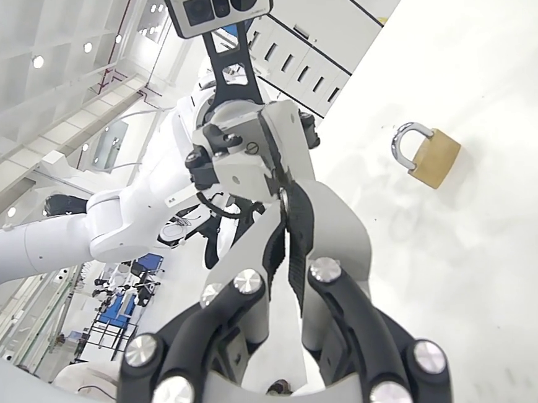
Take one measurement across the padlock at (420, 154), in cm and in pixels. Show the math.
Actual span ≈ 4.3 cm
Endpoints: (408, 173), (438, 129)
Apparent span = √((438 − 408)² + (173 − 129)²) = 53 px
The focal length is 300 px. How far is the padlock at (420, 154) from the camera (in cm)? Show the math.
Distance = focal length × actual span / apparent span = 300 × 4.3 / 53 = 24.3 cm
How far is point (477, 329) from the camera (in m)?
0.186
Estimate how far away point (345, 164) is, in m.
0.430
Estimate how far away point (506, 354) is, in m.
0.165
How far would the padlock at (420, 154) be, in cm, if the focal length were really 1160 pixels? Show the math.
Distance = focal length × actual span / apparent span = 1160 × 4.3 / 53 = 94.1 cm
